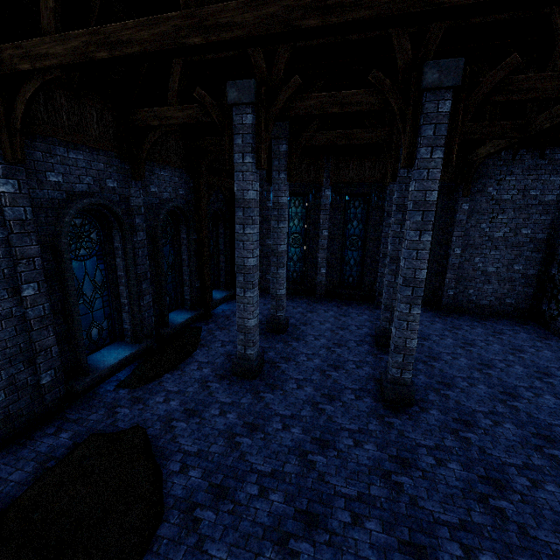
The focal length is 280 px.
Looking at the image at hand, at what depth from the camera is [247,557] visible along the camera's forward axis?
12.4 feet

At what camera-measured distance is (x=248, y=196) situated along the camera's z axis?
264 inches

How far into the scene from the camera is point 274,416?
6.38 meters

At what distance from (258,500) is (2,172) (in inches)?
281

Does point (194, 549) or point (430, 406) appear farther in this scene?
point (430, 406)

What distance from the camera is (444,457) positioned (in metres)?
5.39

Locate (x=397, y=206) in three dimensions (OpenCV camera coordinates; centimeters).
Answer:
(364, -229, 867)

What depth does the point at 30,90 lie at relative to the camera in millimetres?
4574

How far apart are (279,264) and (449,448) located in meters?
6.85

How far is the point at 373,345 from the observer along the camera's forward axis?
9.89m

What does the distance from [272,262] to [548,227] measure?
11627mm

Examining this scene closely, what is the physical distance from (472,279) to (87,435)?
49.0 feet

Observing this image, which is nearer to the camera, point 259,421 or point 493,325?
point 259,421

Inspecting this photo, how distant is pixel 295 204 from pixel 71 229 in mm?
10231

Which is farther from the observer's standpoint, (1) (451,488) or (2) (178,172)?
(2) (178,172)

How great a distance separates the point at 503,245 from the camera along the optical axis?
40.1ft

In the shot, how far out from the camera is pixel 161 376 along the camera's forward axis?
779 cm

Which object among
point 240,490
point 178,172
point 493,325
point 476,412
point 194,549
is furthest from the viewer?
point 493,325

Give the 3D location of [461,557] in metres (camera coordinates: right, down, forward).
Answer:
(2.48, 3.79, 3.82)

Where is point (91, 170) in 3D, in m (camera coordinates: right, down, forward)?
(-4.47, -2.60, 6.64)

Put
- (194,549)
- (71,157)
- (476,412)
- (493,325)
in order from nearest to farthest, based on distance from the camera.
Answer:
1. (194,549)
2. (71,157)
3. (476,412)
4. (493,325)

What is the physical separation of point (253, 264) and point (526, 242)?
12.3 metres

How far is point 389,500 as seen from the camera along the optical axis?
455 centimetres
